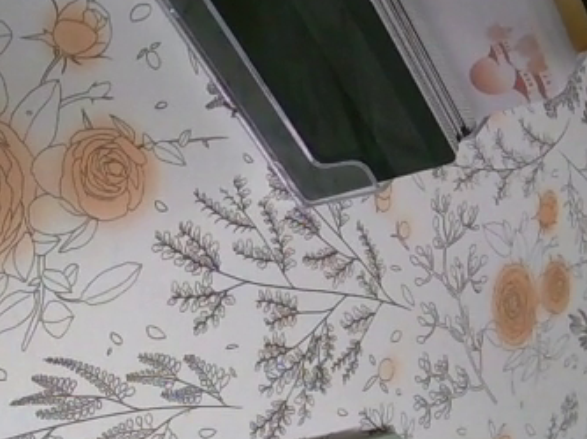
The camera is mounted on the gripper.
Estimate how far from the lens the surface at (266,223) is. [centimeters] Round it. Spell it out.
Twenty-three centimetres
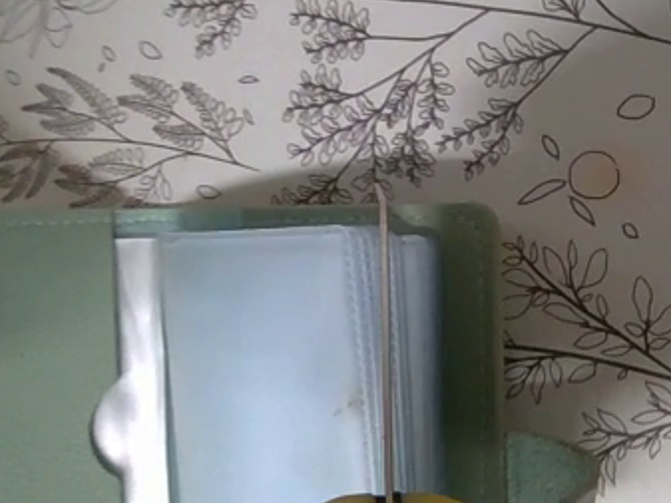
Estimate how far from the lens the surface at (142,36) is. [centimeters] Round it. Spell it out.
Nineteen centimetres
